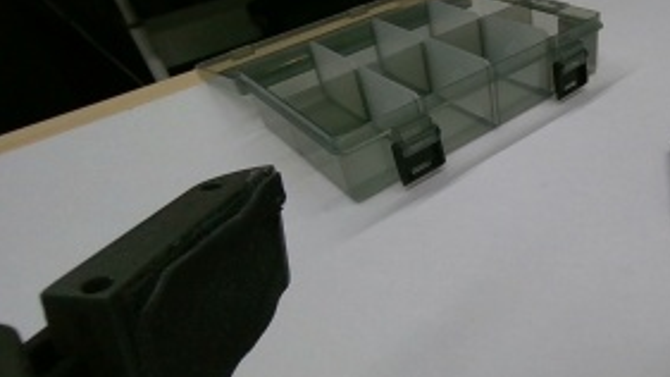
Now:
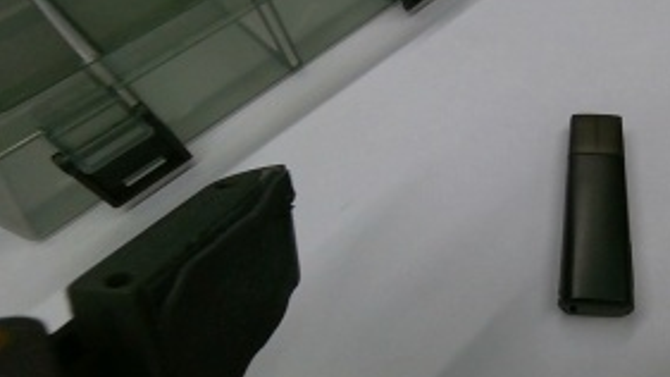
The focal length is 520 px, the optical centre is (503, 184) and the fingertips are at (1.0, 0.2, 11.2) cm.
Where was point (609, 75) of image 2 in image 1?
out of view
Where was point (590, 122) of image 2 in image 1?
out of view
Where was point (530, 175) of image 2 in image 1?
[651, 172]
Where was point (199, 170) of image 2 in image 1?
[446, 172]
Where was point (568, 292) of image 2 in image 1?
out of view
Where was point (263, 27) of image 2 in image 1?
[487, 97]
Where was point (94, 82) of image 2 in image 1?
[417, 109]
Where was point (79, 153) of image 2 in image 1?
[406, 144]
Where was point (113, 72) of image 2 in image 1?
[424, 106]
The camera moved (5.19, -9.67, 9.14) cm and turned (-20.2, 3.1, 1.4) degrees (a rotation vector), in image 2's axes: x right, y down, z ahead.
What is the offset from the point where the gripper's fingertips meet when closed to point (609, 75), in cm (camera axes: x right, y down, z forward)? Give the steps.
Same point in image 1: out of view, so can't triangulate
Estimated depth ≈ 17.8 cm
Right of the camera = (x - centre x) × depth / focal length = (609 - 503) × 17.8 / 520 = 3.6 cm
Down from the camera = (y - centre y) × depth / focal length = (75 - 184) × 17.8 / 520 = -3.7 cm
From the fingertips = (right, down, depth) - fingertips = (3.6, -3.7, 17.8) - (1.0, 0.2, 11.2) = (2.6, -3.9, 6.6) cm
Would closing now pinch that exact spot? no
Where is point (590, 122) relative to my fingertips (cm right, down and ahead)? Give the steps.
Same point in image 1: out of view, so can't triangulate
Estimated depth ≈ 15.6 cm
Right of the camera = (x - centre x) × depth / focal length = (590 - 503) × 15.6 / 520 = 2.6 cm
Down from the camera = (y - centre y) × depth / focal length = (122 - 184) × 15.6 / 520 = -1.9 cm
From the fingertips = (right, down, depth) - fingertips = (2.6, -1.9, 15.6) - (1.0, 0.2, 11.2) = (1.6, -2.1, 4.4) cm
Would closing now pinch that exact spot? no
